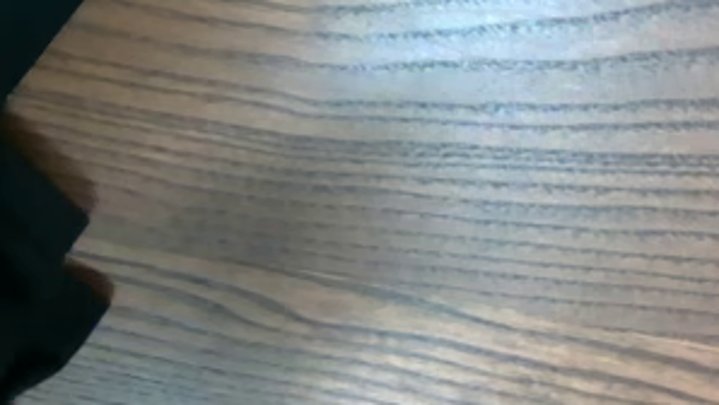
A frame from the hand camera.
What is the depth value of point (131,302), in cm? Roughly 22.8cm
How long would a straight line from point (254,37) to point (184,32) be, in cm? Roughly 1.9cm
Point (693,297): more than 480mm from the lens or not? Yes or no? No
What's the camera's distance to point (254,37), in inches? Roughly 8.4in
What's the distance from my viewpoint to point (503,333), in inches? Roughly 9.5in
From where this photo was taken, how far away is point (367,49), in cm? Roughly 21.8cm
